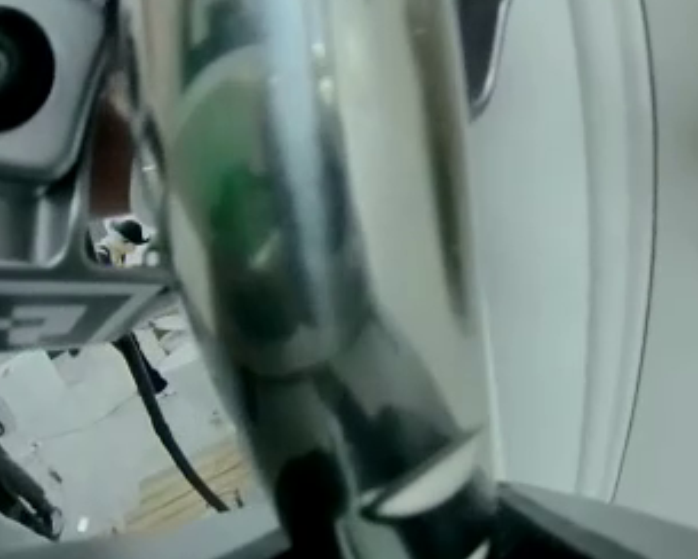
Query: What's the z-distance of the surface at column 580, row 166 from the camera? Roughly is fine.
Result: 13 cm
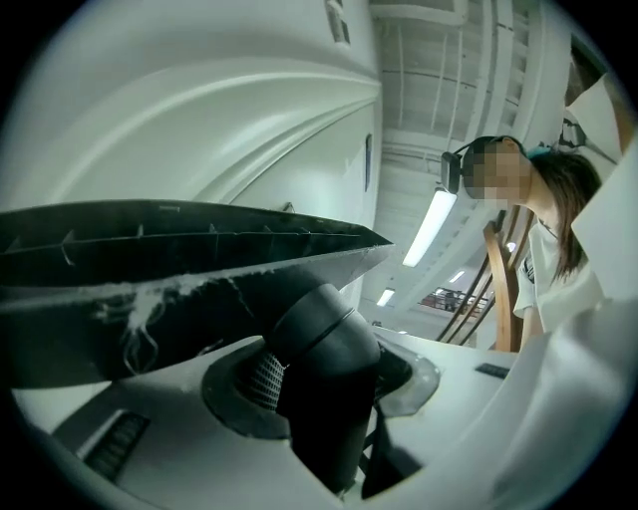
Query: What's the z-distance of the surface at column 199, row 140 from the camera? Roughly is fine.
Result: 7 cm
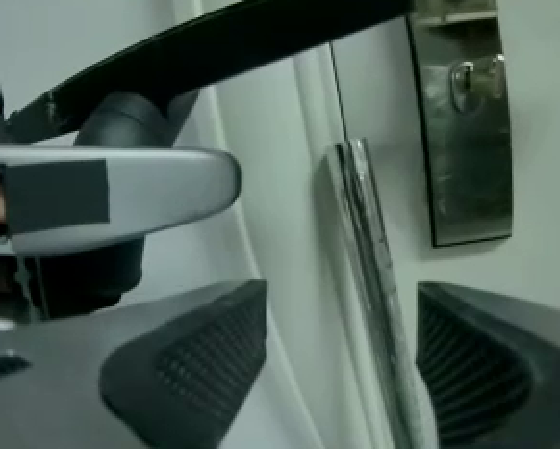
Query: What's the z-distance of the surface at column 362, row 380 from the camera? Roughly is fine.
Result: 32 cm
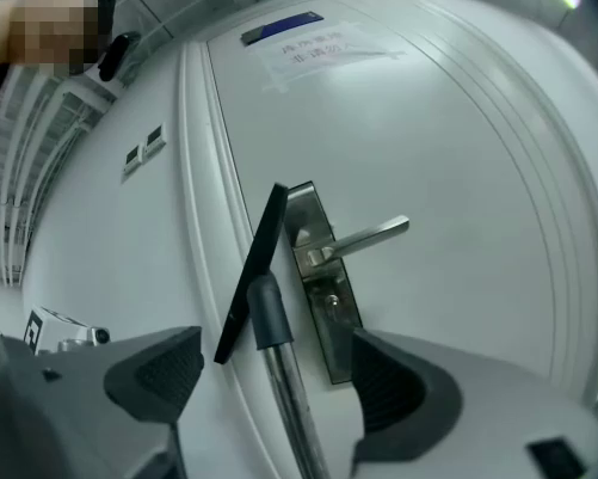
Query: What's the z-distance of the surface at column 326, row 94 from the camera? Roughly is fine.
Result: 32 cm
